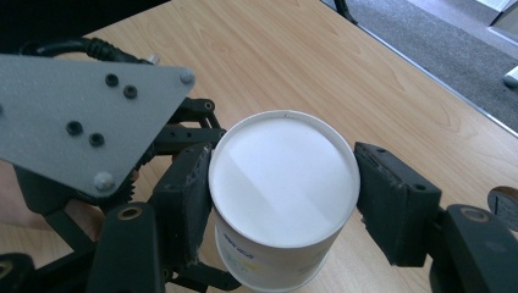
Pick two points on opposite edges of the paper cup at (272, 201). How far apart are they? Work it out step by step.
Actual size ≈ 4.4 cm
Edge pixels: (213, 201), (356, 201)
Apparent size = 356 - 213 = 143 px
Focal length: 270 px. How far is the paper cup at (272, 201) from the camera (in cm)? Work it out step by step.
Distance from the camera = focal length * actual size / apparent size = 270 * 4.4 / 143 = 8.3 cm
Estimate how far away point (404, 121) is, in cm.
33.1
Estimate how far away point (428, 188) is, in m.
0.07
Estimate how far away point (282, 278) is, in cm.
10.1
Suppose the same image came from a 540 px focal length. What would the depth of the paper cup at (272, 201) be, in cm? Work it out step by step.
Distance from the camera = focal length * actual size / apparent size = 540 * 4.4 / 143 = 16.6 cm
